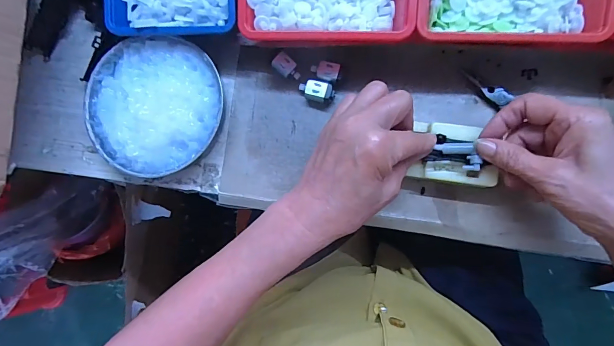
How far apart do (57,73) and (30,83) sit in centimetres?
3.0

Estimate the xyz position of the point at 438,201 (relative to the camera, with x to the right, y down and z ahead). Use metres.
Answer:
(0.121, 0.026, 0.319)

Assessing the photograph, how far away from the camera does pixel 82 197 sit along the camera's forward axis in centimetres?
82.0

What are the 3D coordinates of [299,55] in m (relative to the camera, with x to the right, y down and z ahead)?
(-0.007, -0.110, 0.328)

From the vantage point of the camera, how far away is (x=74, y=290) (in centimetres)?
106.8

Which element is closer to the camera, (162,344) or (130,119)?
(162,344)

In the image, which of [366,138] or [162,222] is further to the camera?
[162,222]

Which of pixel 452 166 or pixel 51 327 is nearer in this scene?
pixel 452 166

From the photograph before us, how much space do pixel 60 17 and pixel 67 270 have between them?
2.016 feet

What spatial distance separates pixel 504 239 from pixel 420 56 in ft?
0.60

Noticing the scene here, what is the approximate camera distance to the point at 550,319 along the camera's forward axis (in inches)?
37.16

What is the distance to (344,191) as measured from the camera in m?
0.24

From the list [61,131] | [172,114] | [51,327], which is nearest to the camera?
[172,114]

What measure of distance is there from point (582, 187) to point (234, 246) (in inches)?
9.56

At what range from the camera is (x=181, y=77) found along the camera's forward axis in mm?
328

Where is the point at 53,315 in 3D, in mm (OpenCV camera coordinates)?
(-789, 442, 1083)

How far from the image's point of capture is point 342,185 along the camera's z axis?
0.786ft

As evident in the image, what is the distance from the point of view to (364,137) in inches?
8.97

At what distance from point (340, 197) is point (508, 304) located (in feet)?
0.84

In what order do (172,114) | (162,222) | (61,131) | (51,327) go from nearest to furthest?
(172,114) < (61,131) < (162,222) < (51,327)

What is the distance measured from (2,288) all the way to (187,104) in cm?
73.6

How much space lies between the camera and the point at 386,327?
0.26 m

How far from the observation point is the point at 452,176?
0.975 ft
